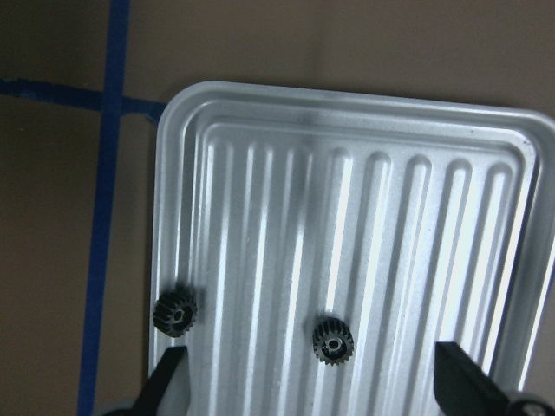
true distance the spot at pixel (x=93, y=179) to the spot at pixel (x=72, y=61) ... 60 mm.
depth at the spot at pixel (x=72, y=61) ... 203 mm.
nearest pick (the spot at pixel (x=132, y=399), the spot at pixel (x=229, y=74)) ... The spot at pixel (x=229, y=74).
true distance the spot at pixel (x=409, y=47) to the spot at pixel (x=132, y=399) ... 248 mm.
